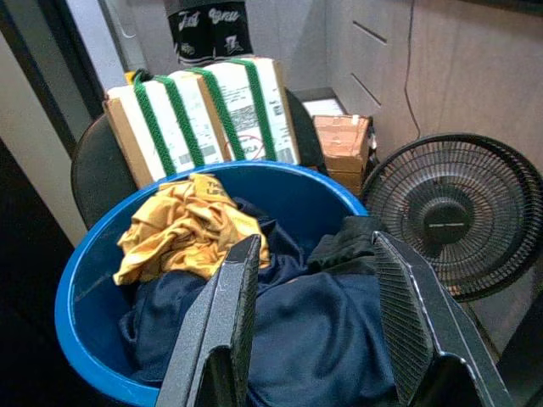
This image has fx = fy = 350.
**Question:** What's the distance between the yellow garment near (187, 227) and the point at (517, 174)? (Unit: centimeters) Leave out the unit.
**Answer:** 55.1

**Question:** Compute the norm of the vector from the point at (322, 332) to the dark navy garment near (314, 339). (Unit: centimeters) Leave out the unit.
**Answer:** 0.7

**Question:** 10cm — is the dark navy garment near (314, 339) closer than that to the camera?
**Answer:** No

